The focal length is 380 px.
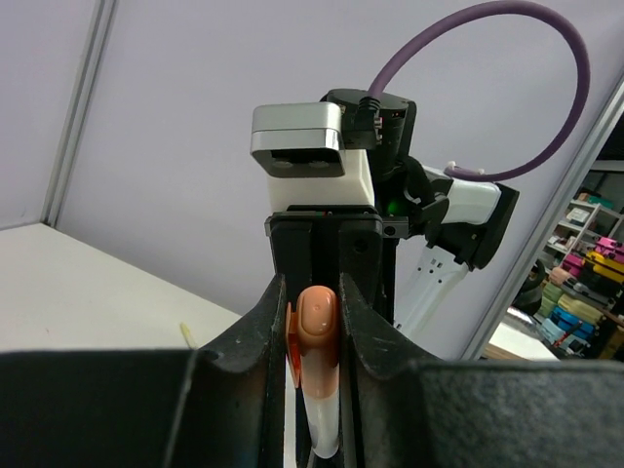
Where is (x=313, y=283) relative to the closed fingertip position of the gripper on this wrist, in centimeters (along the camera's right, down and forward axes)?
(-0.1, 0.7, 5.6)

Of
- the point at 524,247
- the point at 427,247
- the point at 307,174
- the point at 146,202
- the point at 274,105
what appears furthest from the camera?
the point at 146,202

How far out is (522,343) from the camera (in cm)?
120.0

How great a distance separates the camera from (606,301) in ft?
13.338

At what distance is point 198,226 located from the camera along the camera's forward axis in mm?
878

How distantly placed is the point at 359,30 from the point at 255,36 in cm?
21.1

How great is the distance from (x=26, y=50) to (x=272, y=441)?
2.896ft

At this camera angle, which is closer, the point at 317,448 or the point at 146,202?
the point at 317,448

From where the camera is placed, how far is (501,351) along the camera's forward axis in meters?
1.062

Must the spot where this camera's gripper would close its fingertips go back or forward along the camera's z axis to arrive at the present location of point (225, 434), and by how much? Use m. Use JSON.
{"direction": "back", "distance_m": 0.097}

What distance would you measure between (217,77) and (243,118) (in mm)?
100

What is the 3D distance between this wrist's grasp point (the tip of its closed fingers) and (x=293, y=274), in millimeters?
54

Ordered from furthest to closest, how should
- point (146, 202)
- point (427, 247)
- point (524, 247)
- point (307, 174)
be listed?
point (146, 202) → point (524, 247) → point (427, 247) → point (307, 174)

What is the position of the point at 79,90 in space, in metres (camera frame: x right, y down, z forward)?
(-0.523, -0.320, 0.829)

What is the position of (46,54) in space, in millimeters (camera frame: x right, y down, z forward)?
(-521, -348, 724)

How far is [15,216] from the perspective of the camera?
0.812m

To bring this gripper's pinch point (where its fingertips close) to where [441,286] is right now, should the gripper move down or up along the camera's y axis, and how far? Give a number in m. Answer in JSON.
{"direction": "down", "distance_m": 0.053}

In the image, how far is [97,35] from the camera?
80.5cm

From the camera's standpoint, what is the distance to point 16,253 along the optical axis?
0.705m

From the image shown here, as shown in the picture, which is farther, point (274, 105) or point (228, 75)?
point (228, 75)

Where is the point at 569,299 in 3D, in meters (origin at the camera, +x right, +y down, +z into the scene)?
(2.876, 0.731, 4.311)

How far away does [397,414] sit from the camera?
0.045 meters

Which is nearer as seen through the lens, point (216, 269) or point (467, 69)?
point (467, 69)

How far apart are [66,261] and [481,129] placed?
86.6 cm

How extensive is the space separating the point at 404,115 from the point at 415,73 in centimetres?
57.5

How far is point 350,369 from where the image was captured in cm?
7.8

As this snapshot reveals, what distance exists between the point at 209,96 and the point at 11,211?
0.481 m
